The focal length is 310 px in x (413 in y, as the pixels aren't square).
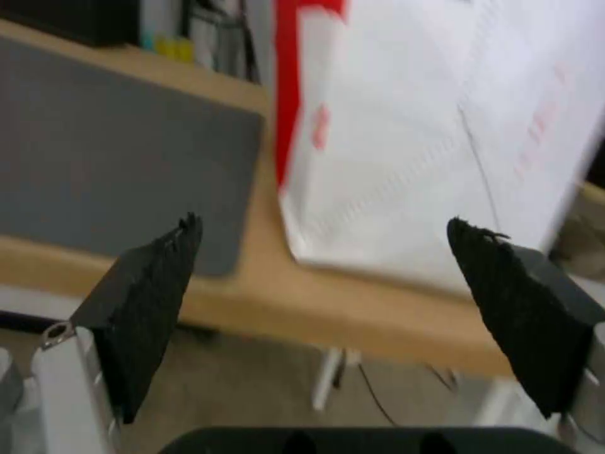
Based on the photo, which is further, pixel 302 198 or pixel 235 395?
pixel 235 395

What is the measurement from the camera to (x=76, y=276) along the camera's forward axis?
0.194m

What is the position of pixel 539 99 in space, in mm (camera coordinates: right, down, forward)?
(157, -63, 202)

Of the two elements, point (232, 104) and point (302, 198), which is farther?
point (232, 104)

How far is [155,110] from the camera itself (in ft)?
1.415

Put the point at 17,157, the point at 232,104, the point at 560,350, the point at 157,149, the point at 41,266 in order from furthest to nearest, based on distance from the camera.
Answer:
the point at 232,104, the point at 157,149, the point at 17,157, the point at 41,266, the point at 560,350

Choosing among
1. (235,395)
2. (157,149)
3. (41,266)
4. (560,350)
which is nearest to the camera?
(560,350)

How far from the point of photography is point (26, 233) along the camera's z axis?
0.195 meters

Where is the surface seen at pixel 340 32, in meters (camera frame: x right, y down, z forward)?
(0.023, -0.091, 0.192)

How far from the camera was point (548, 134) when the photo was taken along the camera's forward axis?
20.8cm

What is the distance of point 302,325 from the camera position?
8.33 inches

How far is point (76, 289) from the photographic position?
19.6cm

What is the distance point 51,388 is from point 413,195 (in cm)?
20.9

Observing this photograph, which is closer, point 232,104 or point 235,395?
point 232,104

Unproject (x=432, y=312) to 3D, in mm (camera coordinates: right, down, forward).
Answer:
(101, 50, 239)

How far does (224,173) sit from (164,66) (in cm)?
45.3

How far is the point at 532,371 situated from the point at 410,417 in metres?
1.274

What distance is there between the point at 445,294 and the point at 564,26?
6.13 inches

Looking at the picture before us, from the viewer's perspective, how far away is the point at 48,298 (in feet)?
0.645

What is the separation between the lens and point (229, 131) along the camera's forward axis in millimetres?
451

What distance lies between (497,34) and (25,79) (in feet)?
1.668

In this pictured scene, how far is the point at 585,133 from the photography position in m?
0.209

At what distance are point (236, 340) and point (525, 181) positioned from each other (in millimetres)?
1120
